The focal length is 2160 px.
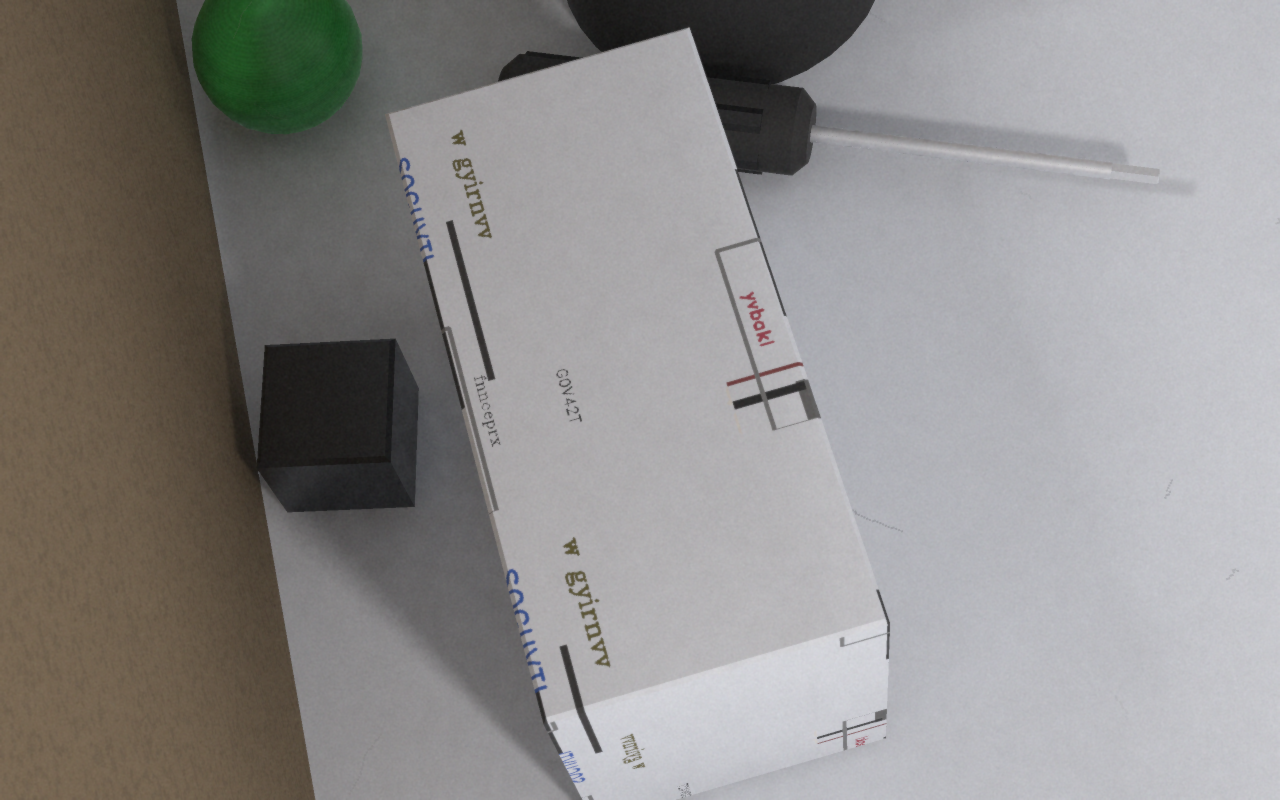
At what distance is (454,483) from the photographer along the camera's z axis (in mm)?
454

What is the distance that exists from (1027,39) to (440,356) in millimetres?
150

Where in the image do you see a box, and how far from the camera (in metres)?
[643,427], 0.373 metres

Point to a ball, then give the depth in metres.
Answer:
(277, 60), 0.462 metres

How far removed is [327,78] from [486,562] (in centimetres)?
11.2

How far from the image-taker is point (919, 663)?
1.409 feet

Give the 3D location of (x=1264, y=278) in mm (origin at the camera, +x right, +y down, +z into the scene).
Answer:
(132, -26, 456)

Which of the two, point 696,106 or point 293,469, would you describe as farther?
point 293,469

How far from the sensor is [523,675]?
17.17 inches

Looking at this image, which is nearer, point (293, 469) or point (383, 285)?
point (293, 469)

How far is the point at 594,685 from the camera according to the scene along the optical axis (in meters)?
0.355

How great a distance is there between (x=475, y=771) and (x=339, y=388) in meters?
0.081

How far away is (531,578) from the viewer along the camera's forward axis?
363mm

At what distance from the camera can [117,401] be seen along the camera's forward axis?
0.348m

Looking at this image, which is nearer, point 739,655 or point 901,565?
point 739,655

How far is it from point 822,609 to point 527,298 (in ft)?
0.256

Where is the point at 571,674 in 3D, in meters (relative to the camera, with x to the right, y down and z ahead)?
(-0.011, 0.045, 0.356)

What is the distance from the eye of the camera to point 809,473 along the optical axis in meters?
0.366

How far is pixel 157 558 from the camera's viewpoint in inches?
13.70
